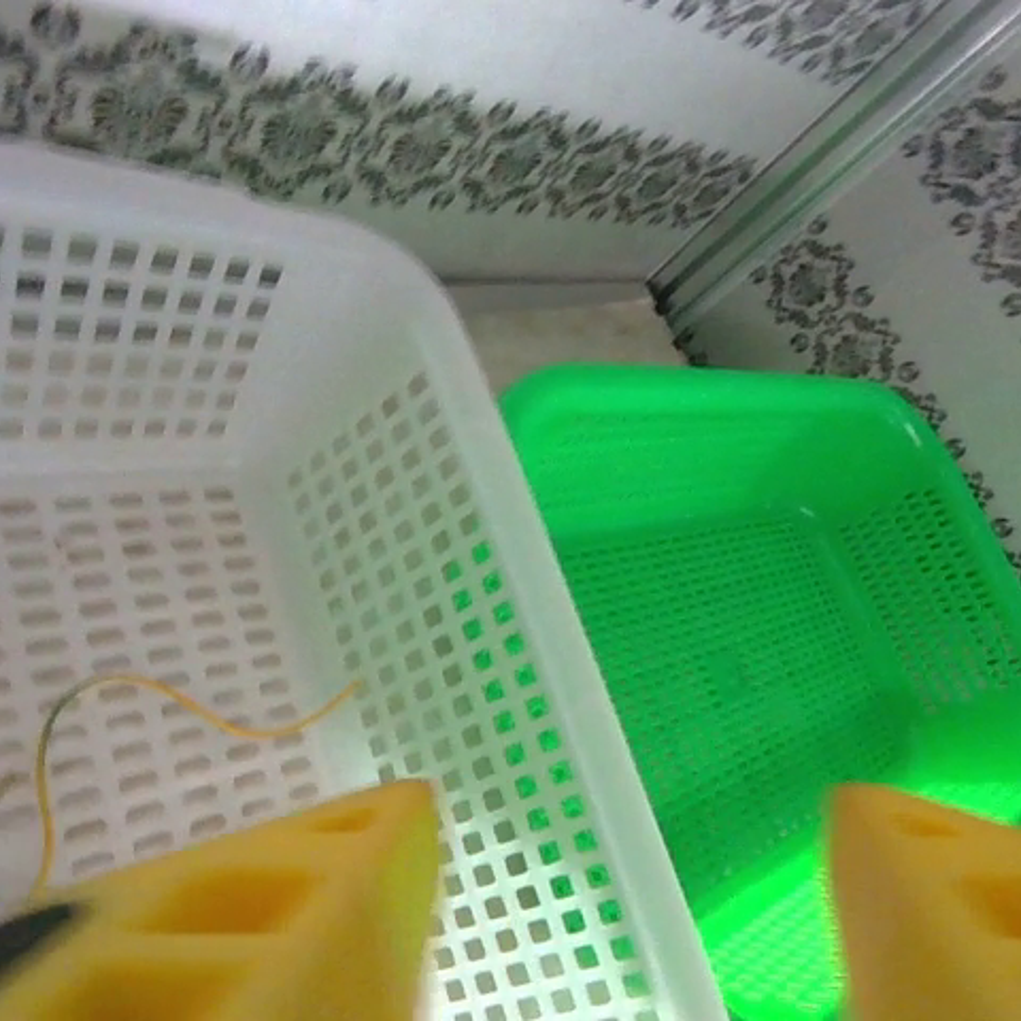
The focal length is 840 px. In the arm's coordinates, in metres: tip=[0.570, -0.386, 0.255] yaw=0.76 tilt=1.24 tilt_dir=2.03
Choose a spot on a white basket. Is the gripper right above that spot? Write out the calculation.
White basket: pixel (247, 494)
Where the gripper would land: (111, 1019)
Error right in the picture ≈ -0.016 m (measured parallel to the ground, though from here the point appears right of the landing spot)
Error up in the picture ≈ 0.167 m
Picture right, in the arm's axes = (cos(yaw), sin(yaw)) = (cos(0.76), sin(0.76)) = (0.725, 0.689)
Picture up, in the arm's axes = (-sin(yaw), cos(yaw)) = (-0.689, 0.725)
Move = error right × picture right + error up × picture up = -0.016 × (0.725, 0.689) + 0.167 × (-0.689, 0.725) = (-0.127, 0.110) m
Goal = tip + move = (0.570, -0.386) + (-0.127, 0.110) = (0.443, -0.276) m
Distance to move = √((-0.127)² + 0.110²) = 0.168 m
Lined up (within 0.02 m)? 0.168 ≥ 0.02, so no
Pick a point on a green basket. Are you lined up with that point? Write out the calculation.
Green basket: pixel (805, 611)
Where the gripper would land: (111, 1019)
Error right in the picture ≈ 0.309 m
Error up in the picture ≈ 0.246 m
Picture right, in the arm's axes = (cos(yaw), sin(yaw)) = (cos(0.76), sin(0.76)) = (0.725, 0.689)
Picture up, in the arm's axes = (-sin(yaw), cos(yaw)) = (-0.689, 0.725)
Move = error right × picture right + error up × picture up = 0.309 × (0.725, 0.689) + 0.246 × (-0.689, 0.725) = (0.055, 0.391) m
Goal = tip + move = (0.570, -0.386) + (0.055, 0.391) = (0.625, 0.005) m
Distance to move = √(0.055² + 0.391²) = 0.395 m
Lined up (within 0.02 m)? 0.395 ≥ 0.02, so no
